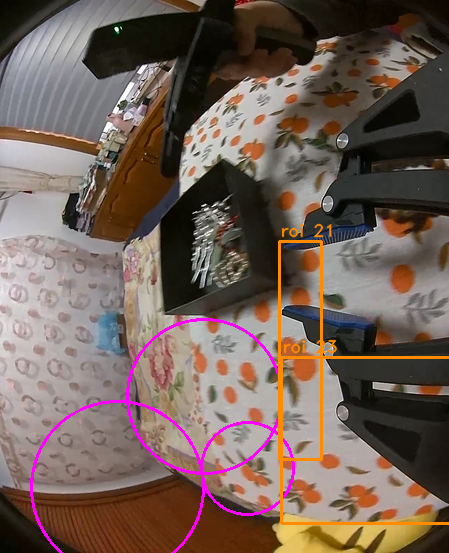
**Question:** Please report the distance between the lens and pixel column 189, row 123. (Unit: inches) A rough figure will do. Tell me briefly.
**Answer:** Roughly 5 in from the viewpoint.

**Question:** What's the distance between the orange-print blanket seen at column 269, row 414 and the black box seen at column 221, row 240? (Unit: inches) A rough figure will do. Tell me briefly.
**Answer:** Approximately 8 in.

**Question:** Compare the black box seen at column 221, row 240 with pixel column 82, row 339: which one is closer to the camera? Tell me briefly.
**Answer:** The black box seen at column 221, row 240 is in front.

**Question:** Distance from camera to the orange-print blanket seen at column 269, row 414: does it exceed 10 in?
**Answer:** no

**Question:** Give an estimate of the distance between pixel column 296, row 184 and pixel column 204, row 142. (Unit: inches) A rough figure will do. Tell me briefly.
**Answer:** Looks like 9 in.

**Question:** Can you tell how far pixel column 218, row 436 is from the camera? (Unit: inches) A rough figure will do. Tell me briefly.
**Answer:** Around 9 in.

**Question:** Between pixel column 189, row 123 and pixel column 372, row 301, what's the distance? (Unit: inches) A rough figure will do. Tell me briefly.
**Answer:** Just about 8 in.

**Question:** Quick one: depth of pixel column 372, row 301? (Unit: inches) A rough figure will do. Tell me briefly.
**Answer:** That's 5 in.

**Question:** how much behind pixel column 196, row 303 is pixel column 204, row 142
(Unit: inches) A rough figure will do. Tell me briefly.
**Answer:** Looks like 5 in.

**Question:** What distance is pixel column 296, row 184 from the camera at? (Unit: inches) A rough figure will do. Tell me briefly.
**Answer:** Its depth is about 8 in.

